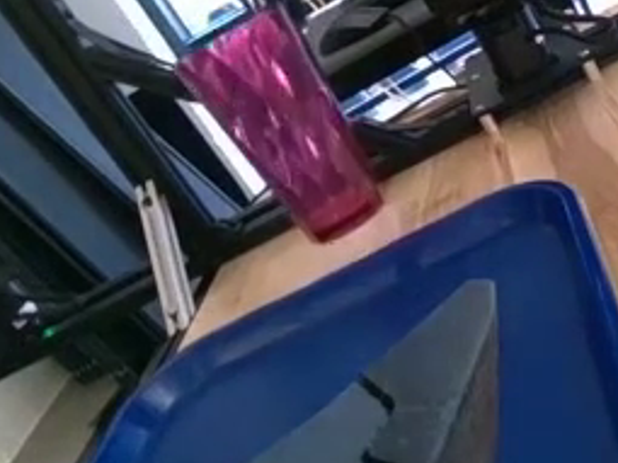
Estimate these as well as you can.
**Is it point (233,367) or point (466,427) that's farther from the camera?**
Point (233,367).

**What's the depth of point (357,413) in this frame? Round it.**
3 in.

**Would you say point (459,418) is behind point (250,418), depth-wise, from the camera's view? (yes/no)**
No.

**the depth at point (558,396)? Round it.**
14 in.

